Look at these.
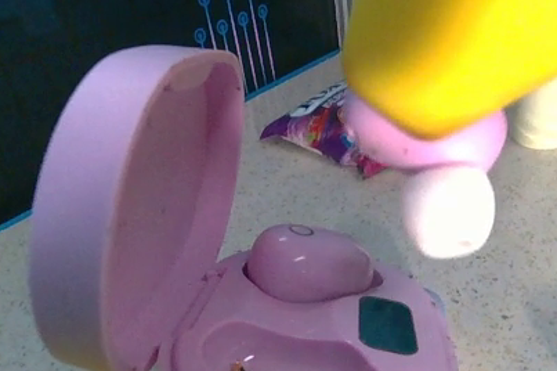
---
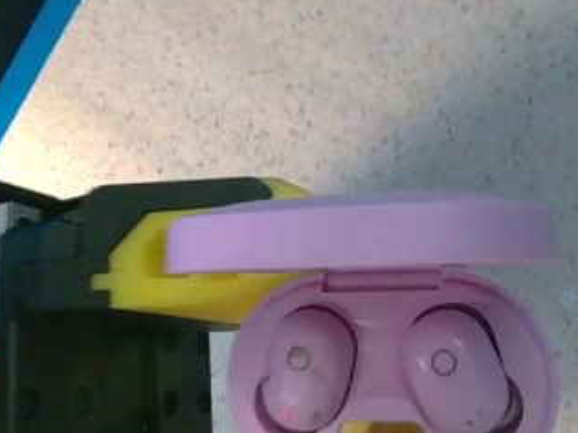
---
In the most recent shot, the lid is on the right.
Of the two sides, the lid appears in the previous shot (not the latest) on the left.
